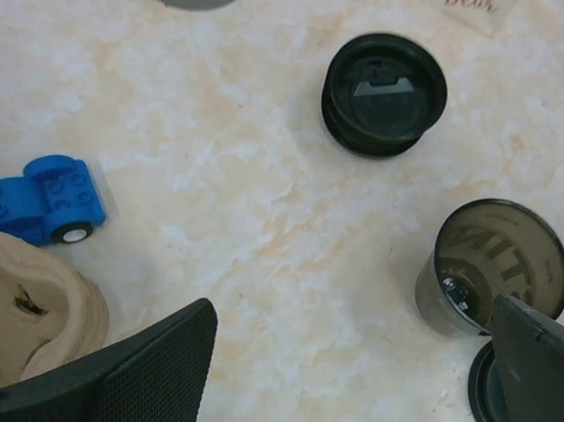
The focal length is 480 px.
Q1. Quick one: is the black lid located at x=385, y=80 under 190 mm wide?
A) No B) Yes
A1. B)

Q2. Please report the distance between the lens and the black lid located at x=385, y=80.
A) 560 mm B) 1256 mm C) 374 mm D) 838 mm
A2. C)

Q3. Compute the depth of the cup located at x=498, y=252 in camera coordinates.
A) 350 mm B) 117 mm C) 202 mm D) 67 mm
A3. A)

